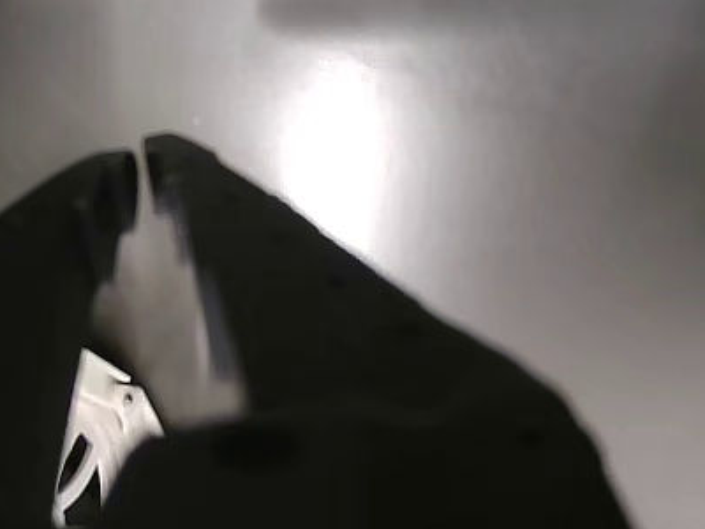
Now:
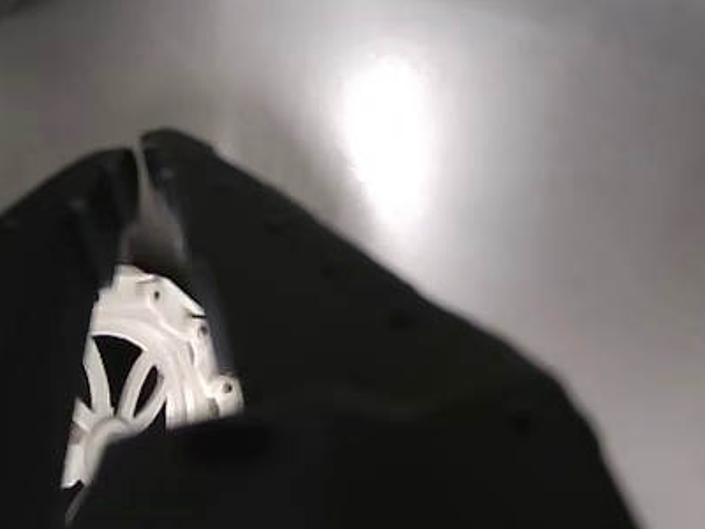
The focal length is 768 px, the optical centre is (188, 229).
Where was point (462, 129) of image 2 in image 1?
[390, 188]
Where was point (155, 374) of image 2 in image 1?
[82, 441]
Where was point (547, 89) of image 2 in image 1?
[487, 141]
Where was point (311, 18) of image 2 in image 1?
[212, 68]
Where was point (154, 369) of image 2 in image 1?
[79, 435]
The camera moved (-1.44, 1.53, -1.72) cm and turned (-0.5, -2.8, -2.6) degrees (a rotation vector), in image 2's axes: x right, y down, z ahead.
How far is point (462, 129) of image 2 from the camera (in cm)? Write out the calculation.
Same point in image 1: (390, 188)
Lens distortion: too large to triangulate
Estimated depth ≈ 16.3 cm
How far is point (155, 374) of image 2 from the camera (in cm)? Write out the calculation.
Same point in image 1: (82, 441)
Lens distortion: too large to triangulate
Estimated depth ≈ 25.2 cm
